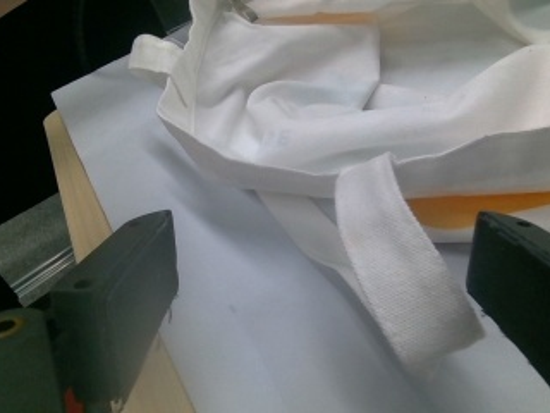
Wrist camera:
### distance from camera to the white cloth bag at x=404, y=110?
20.3 cm.

### What's the range from the camera to the point at x=421, y=253?
10.2 cm.

### Estimate the real-world distance between the white cloth bag at x=404, y=110 and the point at x=23, y=296.
121.7 cm.

### What's the camera's distance to the point at x=284, y=49?
28.2 cm.

### the point at x=268, y=43 further than 20 cm from cam
Write 1 for yes and 0 for no.
1

### Judge whether the point at x=23, y=296 lies more than 76 cm away from the camera. Write 1 for yes and 0 for no.
1

### I wonder if the point at x=439, y=164 is further away from the camera than the point at x=196, y=205. Write 1 for yes and 0 for no.
0

